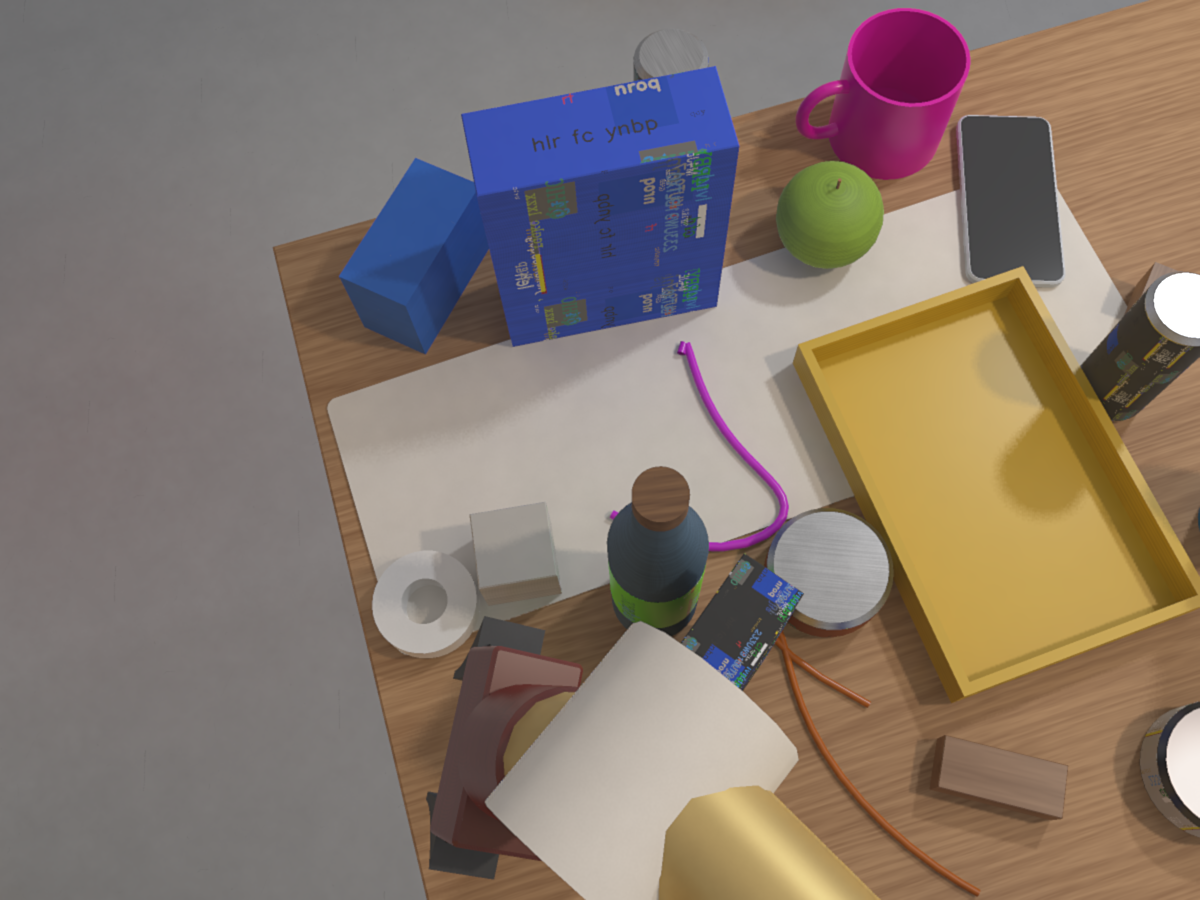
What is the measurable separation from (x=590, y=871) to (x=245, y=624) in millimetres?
1435

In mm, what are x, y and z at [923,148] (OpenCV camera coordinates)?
(251, -234, 872)

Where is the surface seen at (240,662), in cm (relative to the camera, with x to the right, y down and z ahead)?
(-52.8, 31.2, 164.9)

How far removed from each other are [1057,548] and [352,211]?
4.692 feet

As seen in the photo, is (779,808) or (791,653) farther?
(791,653)

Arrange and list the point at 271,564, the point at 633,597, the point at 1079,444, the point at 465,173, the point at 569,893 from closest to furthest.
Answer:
the point at 633,597 < the point at 569,893 < the point at 1079,444 < the point at 271,564 < the point at 465,173

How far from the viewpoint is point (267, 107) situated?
2.00 m

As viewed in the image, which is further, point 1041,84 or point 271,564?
point 271,564

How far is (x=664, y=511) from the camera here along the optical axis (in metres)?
0.57

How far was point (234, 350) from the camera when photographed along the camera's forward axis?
71.97 inches

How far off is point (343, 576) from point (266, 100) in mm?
894

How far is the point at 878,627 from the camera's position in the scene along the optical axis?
778mm

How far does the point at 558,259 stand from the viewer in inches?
29.60

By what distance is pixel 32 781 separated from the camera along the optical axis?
5.244 feet

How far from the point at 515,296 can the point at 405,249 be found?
89 millimetres

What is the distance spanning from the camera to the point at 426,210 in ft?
2.67

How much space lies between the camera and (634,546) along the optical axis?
62.3 cm
